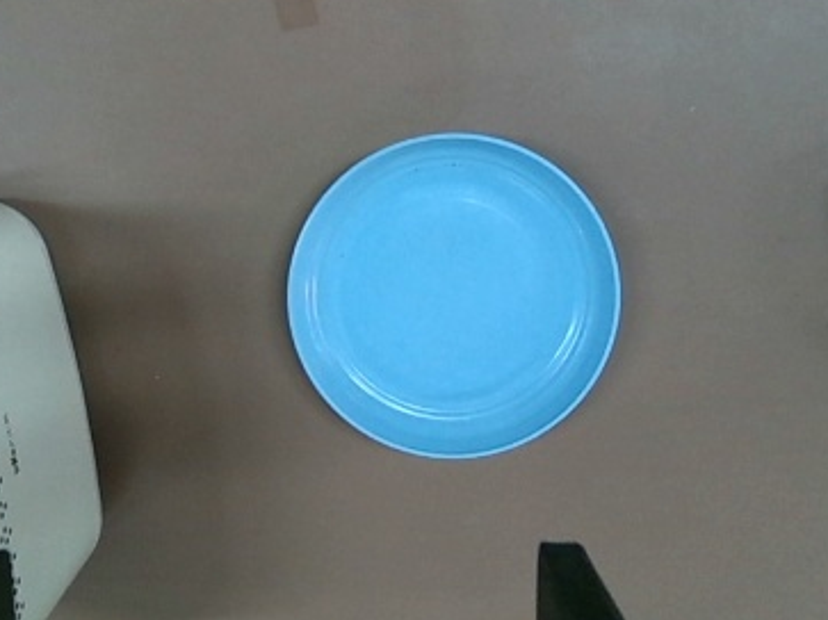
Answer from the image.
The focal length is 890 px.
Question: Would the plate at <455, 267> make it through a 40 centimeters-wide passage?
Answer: Yep.

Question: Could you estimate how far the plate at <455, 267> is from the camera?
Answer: Close to 21.4 inches.

